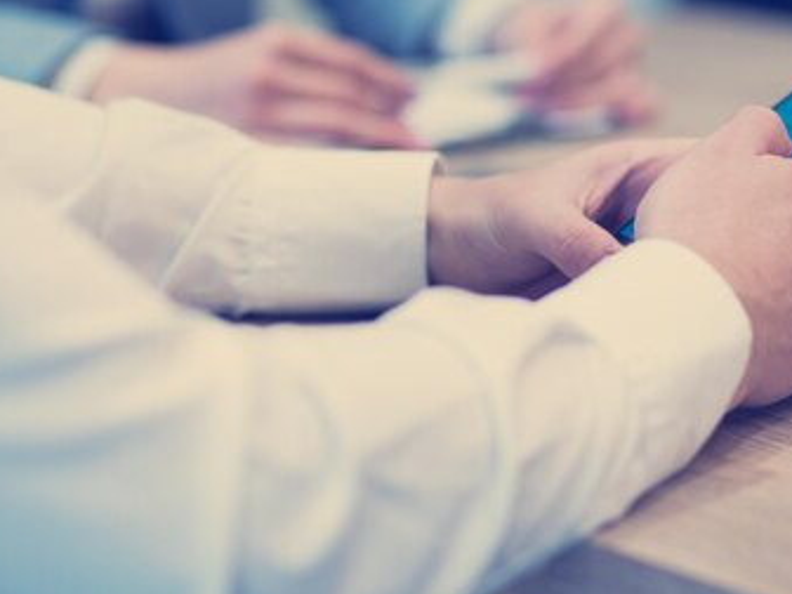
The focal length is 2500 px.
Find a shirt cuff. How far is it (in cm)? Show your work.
Position in the image: (663, 352)
Edge pixels: (656, 241), (668, 474)
Apparent span = √((668 - 656)² + (474 - 241)²) = 233 px
Actual span ≈ 8.6 cm
Depth = focal length · actual span / apparent span = 2500 · 8.6 / 233 = 92.3 cm
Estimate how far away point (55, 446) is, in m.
0.809
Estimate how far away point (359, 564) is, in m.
0.839
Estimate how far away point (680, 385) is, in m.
0.908
